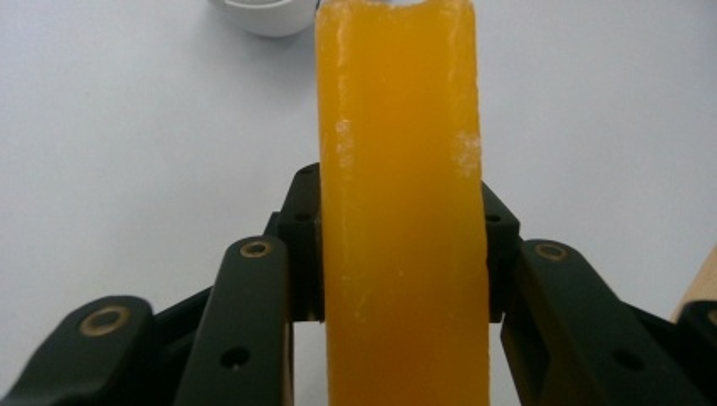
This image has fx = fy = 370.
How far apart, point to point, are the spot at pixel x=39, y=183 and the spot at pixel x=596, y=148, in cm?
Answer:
33.0cm
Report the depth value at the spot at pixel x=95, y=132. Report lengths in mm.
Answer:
215mm
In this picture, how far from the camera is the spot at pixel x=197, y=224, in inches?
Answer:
8.1in
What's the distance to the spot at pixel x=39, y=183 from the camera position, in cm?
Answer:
20.7cm
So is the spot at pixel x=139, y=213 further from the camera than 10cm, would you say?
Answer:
yes
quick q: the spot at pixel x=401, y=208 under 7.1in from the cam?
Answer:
yes
